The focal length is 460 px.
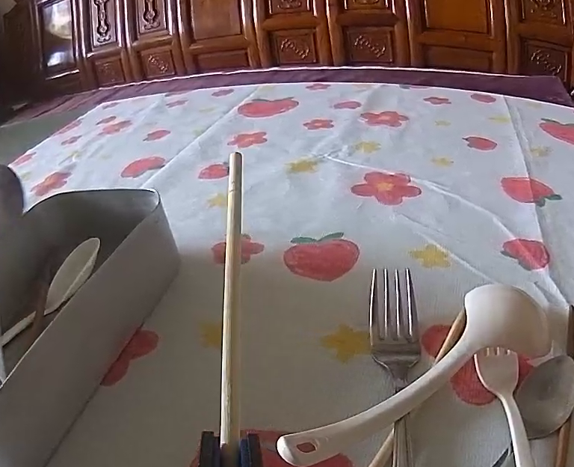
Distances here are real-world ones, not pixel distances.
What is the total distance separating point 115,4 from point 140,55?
0.777 feet

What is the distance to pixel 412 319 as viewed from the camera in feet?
0.785

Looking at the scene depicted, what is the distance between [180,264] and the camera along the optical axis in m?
0.315

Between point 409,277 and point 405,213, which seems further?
point 405,213

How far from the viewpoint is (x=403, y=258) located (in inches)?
11.50

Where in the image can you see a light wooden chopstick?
[229, 295]

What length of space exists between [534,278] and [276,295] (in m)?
0.166

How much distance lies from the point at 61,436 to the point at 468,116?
0.513m

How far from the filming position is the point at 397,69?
1130mm

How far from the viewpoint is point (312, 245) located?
0.314m

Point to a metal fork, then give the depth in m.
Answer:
[392,315], 0.243 m

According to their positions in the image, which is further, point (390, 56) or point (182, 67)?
point (182, 67)

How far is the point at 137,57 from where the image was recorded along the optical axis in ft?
4.849

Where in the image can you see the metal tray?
[113, 310]

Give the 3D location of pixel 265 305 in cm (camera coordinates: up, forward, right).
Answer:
(-4.2, 26.9, -1.2)

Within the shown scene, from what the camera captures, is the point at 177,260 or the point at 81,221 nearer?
the point at 177,260

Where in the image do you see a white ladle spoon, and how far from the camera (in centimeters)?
[505,315], 20.3 centimeters

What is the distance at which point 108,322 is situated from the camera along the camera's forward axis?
23.5 centimetres

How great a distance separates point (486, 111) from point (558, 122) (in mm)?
95

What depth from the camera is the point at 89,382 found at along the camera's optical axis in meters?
0.219

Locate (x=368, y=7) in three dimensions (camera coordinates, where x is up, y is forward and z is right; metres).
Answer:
(0.635, 1.163, 0.238)

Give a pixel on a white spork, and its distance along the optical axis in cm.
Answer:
(528, 466), 15.6 cm
